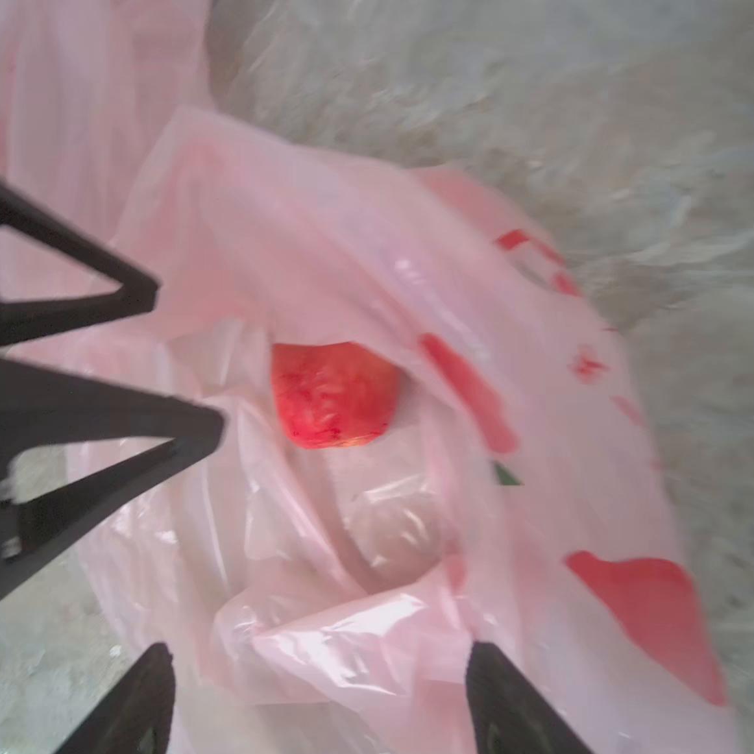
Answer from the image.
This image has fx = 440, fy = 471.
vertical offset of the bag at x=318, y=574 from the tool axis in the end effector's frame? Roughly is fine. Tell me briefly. Move 12 cm down.
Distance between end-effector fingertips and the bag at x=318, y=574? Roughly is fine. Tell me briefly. It's 19 cm.
